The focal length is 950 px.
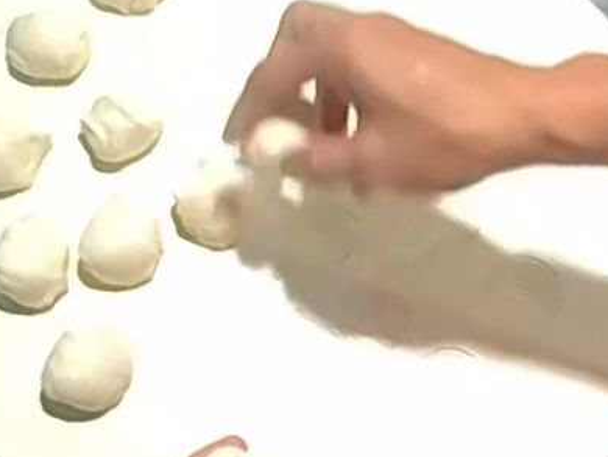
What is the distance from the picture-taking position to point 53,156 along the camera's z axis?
0.566 meters

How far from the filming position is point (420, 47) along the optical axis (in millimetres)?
423

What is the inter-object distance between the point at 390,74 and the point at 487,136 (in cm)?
5.1

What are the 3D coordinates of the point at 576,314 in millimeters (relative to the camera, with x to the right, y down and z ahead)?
(151, 48, 528)

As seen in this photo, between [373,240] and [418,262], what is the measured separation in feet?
0.091

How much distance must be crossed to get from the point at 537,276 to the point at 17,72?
333 mm

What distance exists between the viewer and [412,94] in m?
0.402

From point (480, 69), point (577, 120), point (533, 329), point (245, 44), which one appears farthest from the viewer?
point (245, 44)

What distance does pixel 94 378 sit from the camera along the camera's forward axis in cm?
51.3

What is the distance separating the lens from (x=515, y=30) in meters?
0.625

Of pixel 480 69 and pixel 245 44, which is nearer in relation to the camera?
pixel 480 69

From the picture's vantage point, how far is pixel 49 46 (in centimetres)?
57.3

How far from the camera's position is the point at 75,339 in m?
0.514

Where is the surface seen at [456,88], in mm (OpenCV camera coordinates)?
(65, -60, 402)

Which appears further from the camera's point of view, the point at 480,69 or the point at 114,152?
the point at 114,152

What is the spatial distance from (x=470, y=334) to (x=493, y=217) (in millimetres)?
96

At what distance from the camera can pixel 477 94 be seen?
15.86 inches

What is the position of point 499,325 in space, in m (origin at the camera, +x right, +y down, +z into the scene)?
(0.109, 0.054, 0.530)

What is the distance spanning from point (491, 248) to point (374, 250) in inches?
2.59

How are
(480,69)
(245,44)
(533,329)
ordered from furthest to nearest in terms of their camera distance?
(245,44)
(533,329)
(480,69)

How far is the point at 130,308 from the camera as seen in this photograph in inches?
21.26

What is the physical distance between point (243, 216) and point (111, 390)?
0.118 m

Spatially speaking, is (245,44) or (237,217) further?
(245,44)
